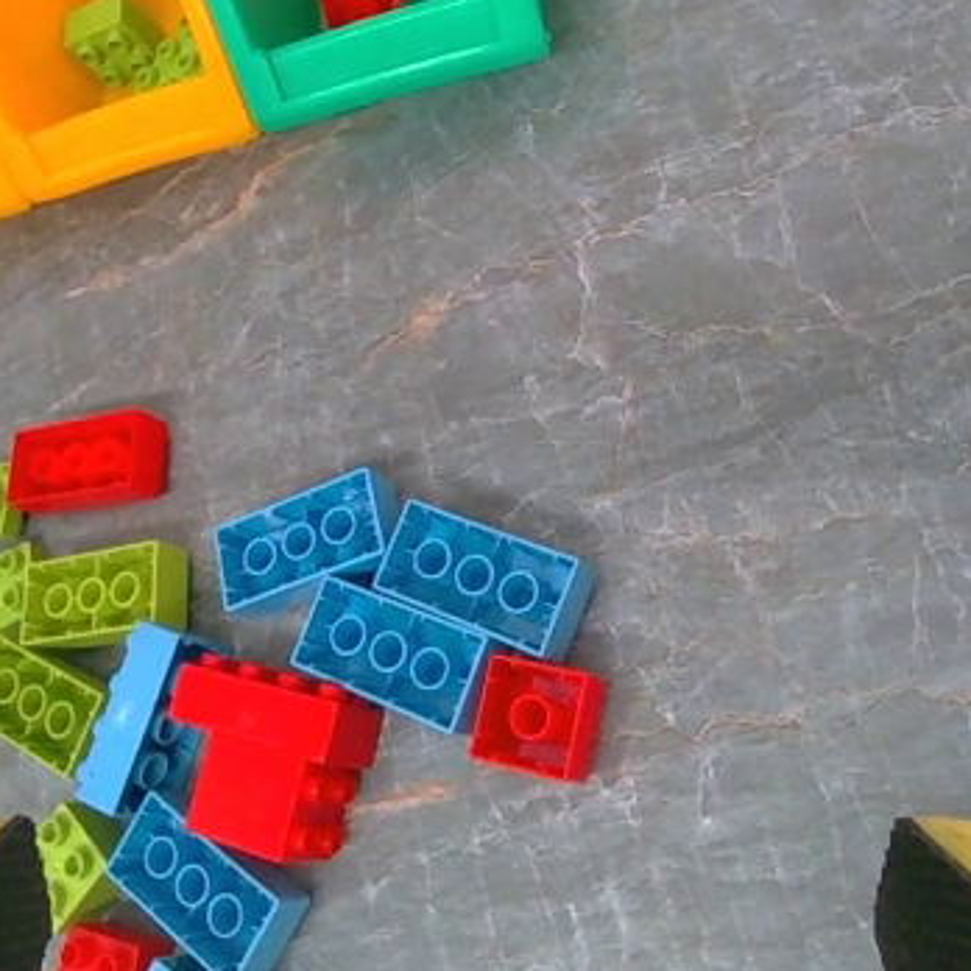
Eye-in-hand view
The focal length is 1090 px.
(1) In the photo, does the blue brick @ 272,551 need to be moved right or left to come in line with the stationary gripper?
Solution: Right
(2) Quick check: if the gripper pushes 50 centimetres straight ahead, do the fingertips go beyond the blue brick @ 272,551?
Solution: Yes
